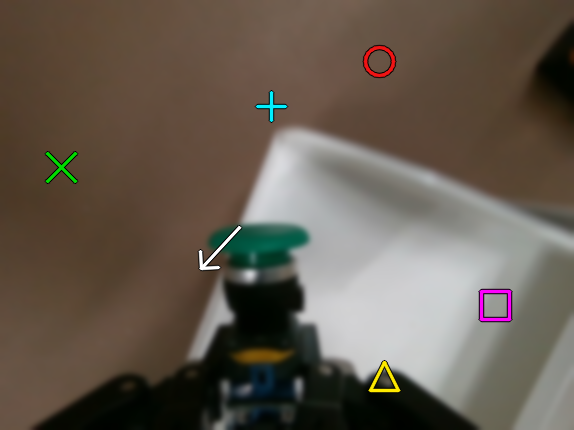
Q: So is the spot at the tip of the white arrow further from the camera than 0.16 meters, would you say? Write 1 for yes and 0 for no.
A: 1
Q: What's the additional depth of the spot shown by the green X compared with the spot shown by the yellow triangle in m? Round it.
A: How much farther the spot shown by the green X is than the spot shown by the yellow triangle from the camera: 0.15 meters.
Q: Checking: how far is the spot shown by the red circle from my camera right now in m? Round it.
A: Along the camera's viewing axis, the spot shown by the red circle is 0.28 meters out.
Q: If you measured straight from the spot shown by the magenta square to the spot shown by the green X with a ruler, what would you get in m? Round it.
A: The estimated distance from the spot shown by the green X to the spot shown by the magenta square is 0.38 meters.
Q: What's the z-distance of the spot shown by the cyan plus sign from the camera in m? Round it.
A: From the look of it, the spot shown by the cyan plus sign is 0.28 meters from the camera.
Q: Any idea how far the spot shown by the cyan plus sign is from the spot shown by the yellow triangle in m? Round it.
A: The spot shown by the yellow triangle lies at a distance from the spot shown by the cyan plus sign of about 0.22 meters.
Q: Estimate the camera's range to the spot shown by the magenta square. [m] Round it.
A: Measured from the camera, the spot shown by the magenta square is 0.30 meters away.
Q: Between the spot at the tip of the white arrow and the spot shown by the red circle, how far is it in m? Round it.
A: The spot shown by the red circle and the spot at the tip of the white arrow are 0.23 meters apart.
